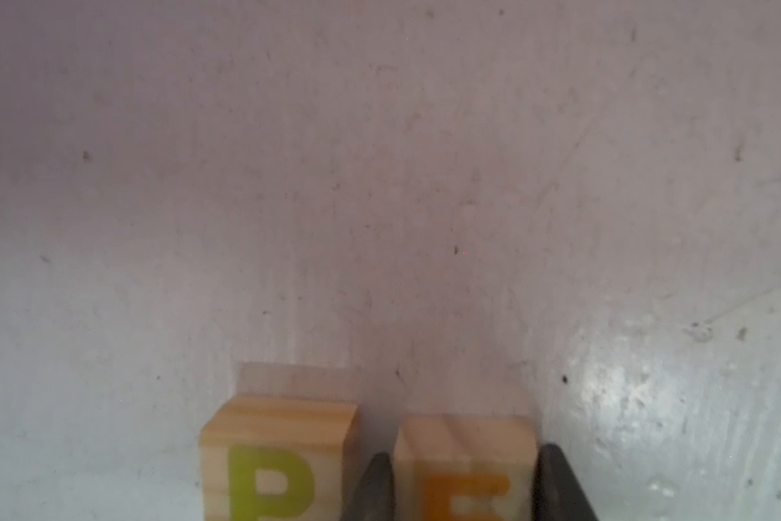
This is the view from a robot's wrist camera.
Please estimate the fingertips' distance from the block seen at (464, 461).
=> The block seen at (464, 461) sits 1.2 centimetres from the gripper's fingertips.
